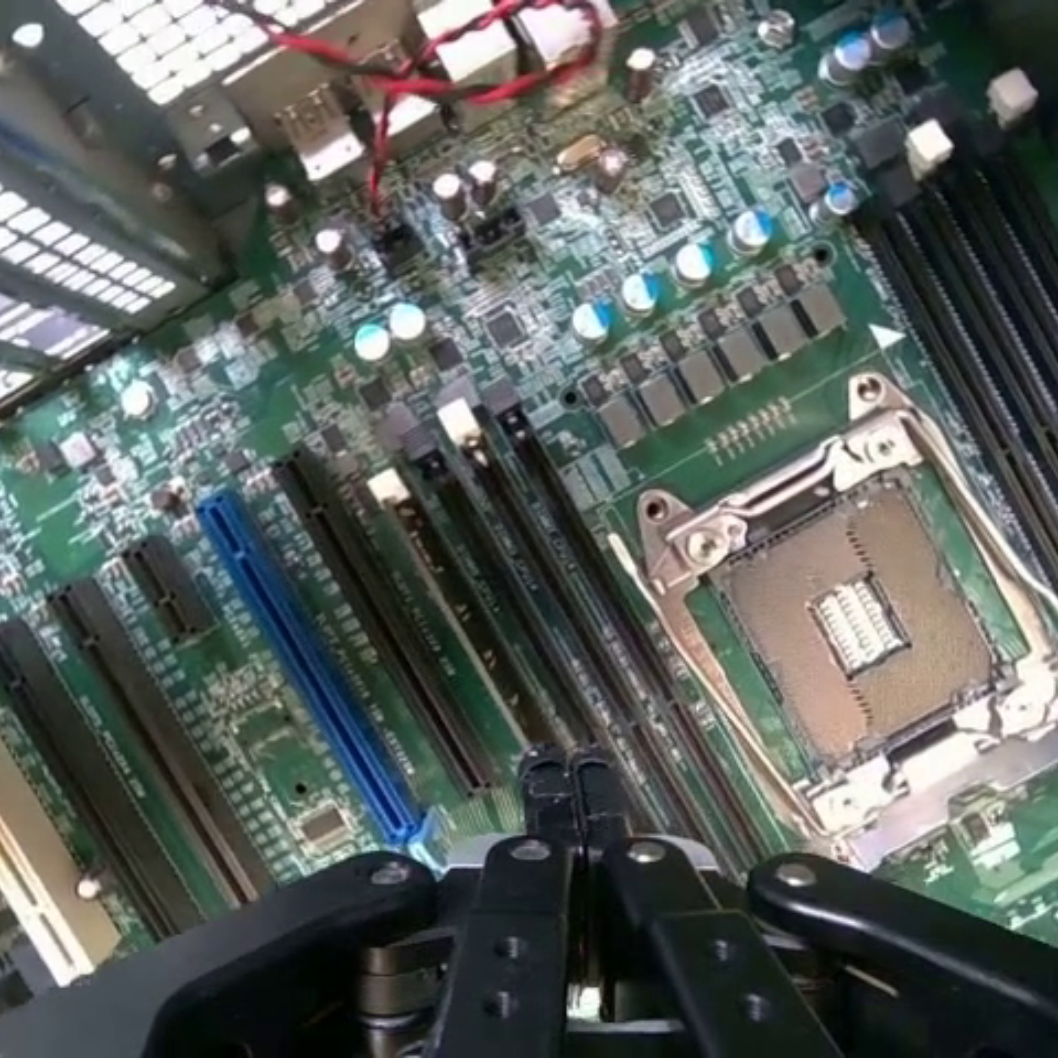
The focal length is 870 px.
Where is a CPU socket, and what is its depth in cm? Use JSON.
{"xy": [856, 609], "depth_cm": 20.4}
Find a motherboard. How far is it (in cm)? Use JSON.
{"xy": [525, 373], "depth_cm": 20.4}
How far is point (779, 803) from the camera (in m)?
0.21
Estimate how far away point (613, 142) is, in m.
0.20
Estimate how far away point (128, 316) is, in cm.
19.3
